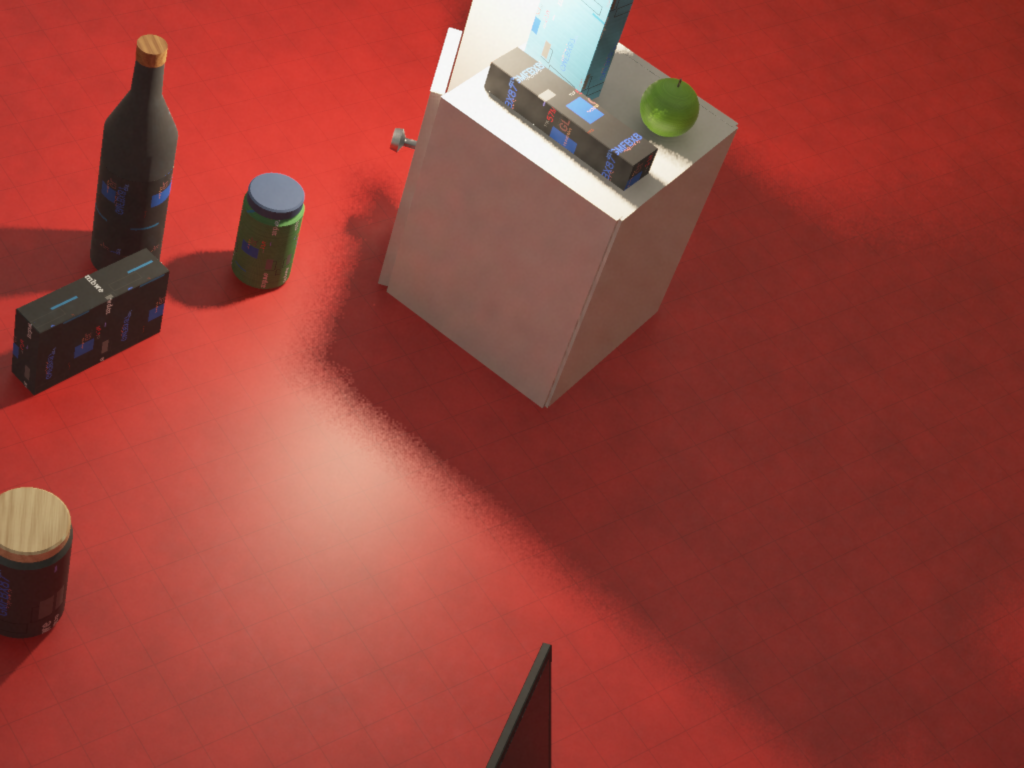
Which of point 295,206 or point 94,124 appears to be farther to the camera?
point 94,124

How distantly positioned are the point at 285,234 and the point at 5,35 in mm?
506

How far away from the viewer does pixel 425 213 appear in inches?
79.18

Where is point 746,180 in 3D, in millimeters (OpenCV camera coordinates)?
(303, -263, 2407)

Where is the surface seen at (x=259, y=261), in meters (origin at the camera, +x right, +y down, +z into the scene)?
(-0.276, -0.134, 2.034)

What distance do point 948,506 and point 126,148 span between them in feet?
3.244

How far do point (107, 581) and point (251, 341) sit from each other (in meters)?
0.353

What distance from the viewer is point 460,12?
8.178 feet

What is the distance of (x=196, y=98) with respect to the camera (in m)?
2.253

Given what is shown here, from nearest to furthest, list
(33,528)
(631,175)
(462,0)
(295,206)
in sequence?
1. (33,528)
2. (631,175)
3. (295,206)
4. (462,0)

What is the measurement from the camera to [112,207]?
1.954 metres

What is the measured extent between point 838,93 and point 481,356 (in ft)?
2.604

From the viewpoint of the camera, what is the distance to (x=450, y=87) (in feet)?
7.216

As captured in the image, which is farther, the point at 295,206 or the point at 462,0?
the point at 462,0

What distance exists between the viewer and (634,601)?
1914 millimetres

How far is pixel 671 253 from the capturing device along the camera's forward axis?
2091 mm

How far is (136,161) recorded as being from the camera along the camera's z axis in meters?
1.901
